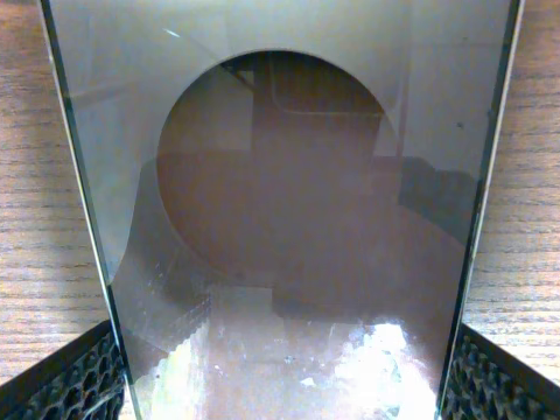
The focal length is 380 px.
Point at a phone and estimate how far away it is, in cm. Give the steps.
Position in the image: (281, 123)
Endpoints: (85, 209), (482, 209)
Span in the image = 482 - 85 = 397 px
True span ≈ 8.7 cm
Distance from the camera = focal length · true span / span in the image = 380 · 8.7 / 397 = 8.3 cm
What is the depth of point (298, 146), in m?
0.078
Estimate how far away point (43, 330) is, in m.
0.097
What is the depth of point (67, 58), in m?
0.072
